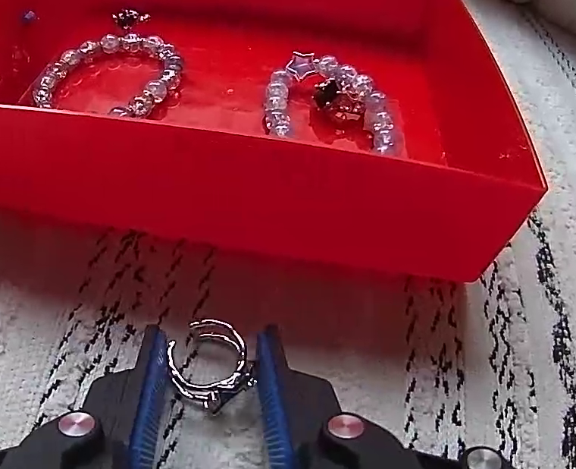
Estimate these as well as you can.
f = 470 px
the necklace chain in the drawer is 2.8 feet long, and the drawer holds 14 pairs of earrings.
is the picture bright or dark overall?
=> bright
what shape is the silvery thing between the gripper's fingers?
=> a ring with a gap
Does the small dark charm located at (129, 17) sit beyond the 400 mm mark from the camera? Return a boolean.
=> False
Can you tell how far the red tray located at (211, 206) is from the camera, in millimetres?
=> Depth: 132 mm.
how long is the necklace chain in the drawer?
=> the necklace chain is 2.8 feet long.
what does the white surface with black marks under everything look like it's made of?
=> fabric
